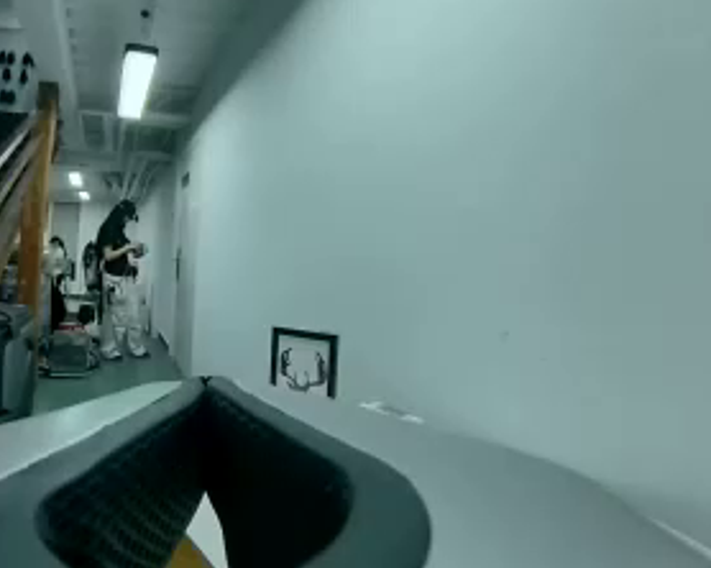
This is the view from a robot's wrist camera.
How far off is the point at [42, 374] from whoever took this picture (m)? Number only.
2.402
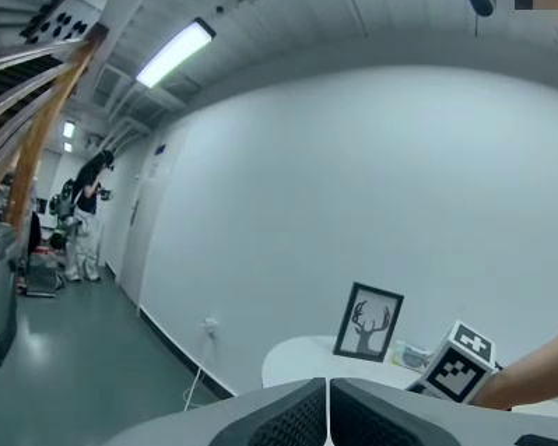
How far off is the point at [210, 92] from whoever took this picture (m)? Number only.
2.267
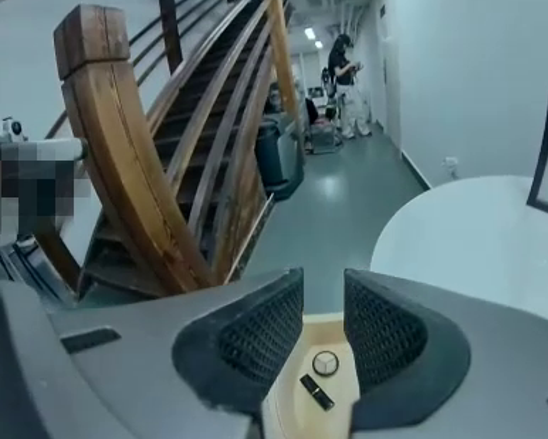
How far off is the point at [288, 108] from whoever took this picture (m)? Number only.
2.139
